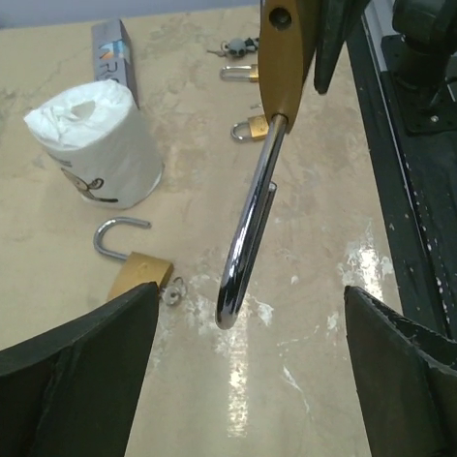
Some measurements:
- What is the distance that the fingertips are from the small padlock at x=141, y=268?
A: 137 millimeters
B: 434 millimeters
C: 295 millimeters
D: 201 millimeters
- C
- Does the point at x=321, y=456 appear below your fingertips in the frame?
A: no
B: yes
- B
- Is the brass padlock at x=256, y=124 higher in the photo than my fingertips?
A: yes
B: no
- A
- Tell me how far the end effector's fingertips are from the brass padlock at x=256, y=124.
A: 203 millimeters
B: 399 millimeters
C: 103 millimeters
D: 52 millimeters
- B
